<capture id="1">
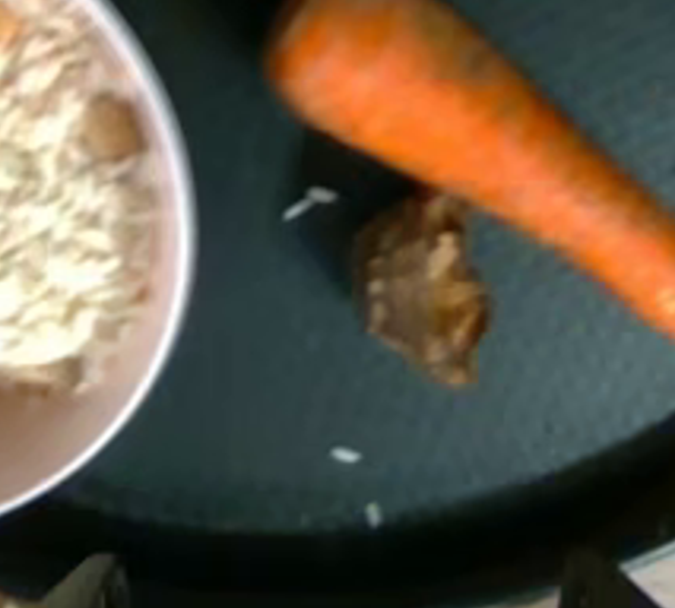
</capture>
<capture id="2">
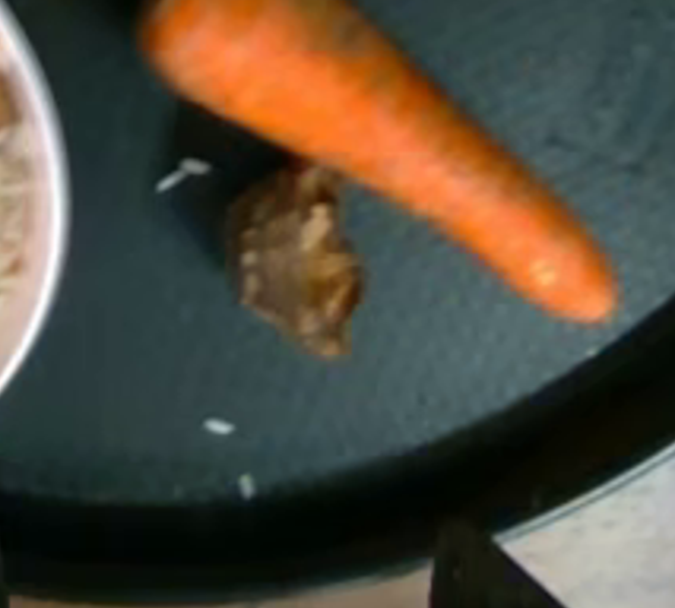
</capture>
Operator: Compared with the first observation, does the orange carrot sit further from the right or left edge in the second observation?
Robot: right
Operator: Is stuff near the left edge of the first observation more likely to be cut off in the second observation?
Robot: yes
